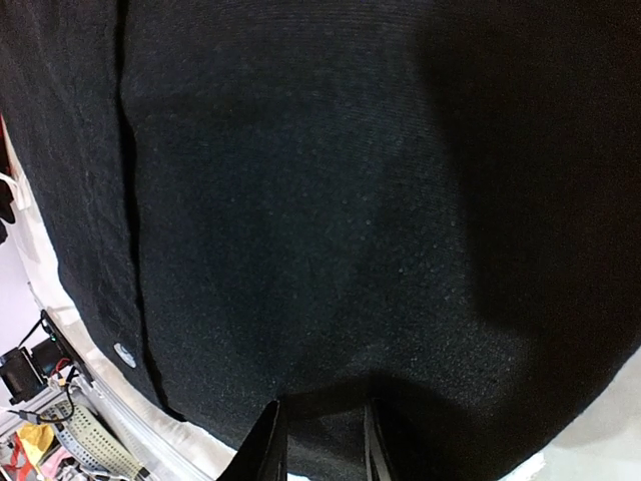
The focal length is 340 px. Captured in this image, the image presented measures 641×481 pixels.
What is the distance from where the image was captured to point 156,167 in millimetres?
86

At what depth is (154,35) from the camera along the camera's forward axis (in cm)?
6.8

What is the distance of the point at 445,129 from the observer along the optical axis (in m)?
0.050

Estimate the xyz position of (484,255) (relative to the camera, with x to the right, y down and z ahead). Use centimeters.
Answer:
(2.8, 0.3, 5.5)

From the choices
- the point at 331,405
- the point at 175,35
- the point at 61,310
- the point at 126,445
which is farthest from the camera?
the point at 126,445

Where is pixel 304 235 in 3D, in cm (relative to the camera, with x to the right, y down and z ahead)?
(-0.4, -0.1, 7.1)

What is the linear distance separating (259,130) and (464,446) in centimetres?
9.2

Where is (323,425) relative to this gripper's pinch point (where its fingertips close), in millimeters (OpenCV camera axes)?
(-1, 5, 3)

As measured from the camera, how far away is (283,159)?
0.066 metres

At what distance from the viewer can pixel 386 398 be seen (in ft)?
0.262

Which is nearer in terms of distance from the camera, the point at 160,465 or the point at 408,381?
the point at 408,381

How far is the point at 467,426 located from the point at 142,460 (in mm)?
857

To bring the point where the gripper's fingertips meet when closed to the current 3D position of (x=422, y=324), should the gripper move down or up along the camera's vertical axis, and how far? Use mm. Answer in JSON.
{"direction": "up", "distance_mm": 36}

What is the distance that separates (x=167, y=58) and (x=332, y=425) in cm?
11.1

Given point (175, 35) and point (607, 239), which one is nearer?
point (607, 239)

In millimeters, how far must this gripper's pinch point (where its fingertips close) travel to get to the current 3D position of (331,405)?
6

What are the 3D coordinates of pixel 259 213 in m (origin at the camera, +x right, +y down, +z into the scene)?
(-0.014, -0.006, 0.074)

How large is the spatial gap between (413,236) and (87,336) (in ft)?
1.282

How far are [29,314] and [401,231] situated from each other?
2.854 feet

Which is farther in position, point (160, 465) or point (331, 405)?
point (160, 465)

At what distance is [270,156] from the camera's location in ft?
0.221

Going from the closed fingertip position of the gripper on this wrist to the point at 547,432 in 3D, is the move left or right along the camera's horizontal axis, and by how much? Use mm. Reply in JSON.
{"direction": "right", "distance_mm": 53}

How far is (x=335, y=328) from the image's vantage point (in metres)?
0.078

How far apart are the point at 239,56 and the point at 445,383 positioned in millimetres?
82

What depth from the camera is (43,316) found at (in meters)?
0.488

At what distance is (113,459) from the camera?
2.184 feet

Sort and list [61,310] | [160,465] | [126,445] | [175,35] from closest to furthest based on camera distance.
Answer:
[175,35]
[61,310]
[160,465]
[126,445]
